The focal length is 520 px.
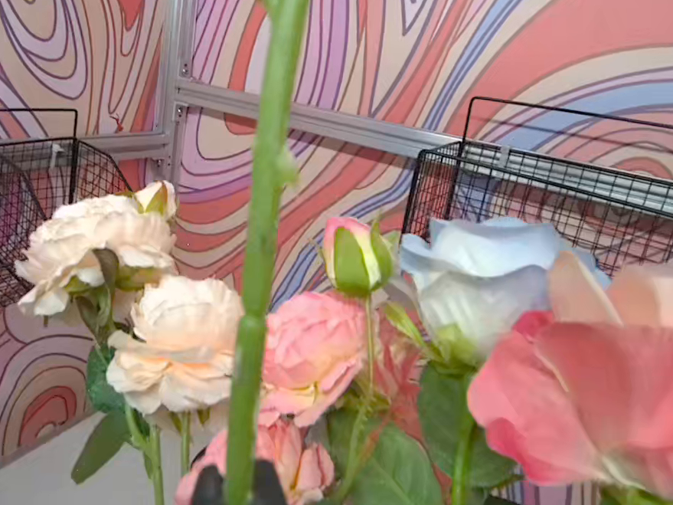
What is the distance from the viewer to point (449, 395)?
220mm

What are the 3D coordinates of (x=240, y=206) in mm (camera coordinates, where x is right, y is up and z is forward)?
(-151, 66, 769)

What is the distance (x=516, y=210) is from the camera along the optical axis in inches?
24.27

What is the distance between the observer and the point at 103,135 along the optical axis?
657mm

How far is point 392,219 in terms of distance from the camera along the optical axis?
681mm

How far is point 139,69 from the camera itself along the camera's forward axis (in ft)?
2.287

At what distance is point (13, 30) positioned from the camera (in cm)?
51.0

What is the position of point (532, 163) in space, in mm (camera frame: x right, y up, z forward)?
(188, 86, 560)

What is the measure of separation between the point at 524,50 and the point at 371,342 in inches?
18.54

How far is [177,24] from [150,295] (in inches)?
24.14

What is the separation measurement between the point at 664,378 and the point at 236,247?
27.25 inches

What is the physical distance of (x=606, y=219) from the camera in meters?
0.582

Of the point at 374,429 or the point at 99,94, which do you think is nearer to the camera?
the point at 374,429

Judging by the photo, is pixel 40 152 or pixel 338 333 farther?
pixel 40 152

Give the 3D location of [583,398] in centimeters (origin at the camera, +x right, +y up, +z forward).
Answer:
(6.2, -3.5, 15.5)

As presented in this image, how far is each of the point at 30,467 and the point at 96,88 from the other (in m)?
0.473

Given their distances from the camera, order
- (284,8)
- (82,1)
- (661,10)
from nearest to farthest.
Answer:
(284,8), (661,10), (82,1)

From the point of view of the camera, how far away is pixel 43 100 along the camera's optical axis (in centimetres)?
57.1

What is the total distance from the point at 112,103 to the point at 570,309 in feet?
2.198

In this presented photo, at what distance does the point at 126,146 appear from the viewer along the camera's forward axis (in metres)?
0.696

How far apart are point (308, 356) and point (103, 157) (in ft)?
1.843

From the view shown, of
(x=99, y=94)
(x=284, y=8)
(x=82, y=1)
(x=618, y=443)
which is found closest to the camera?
(x=284, y=8)

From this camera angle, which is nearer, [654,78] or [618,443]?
[618,443]
